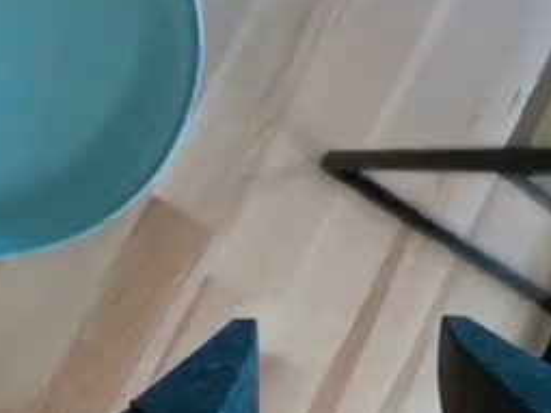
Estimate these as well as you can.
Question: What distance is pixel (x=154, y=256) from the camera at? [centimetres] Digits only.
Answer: 34.2

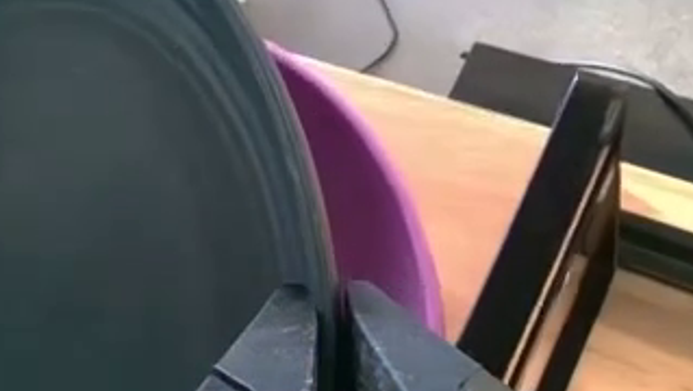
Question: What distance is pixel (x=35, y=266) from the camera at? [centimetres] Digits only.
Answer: 14.7

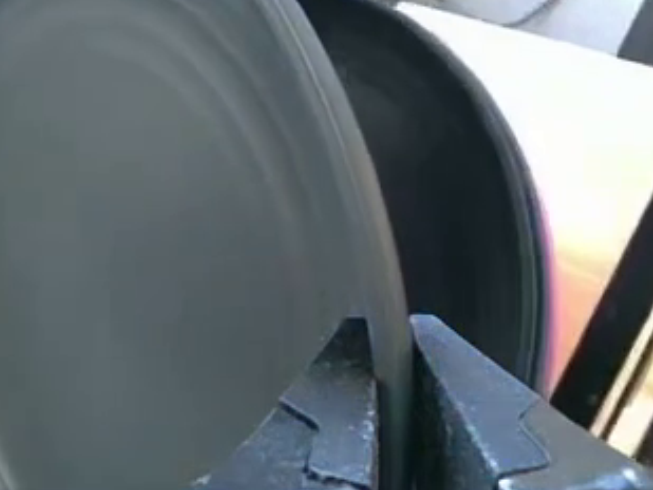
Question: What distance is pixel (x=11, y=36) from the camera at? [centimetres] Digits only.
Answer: 15.1

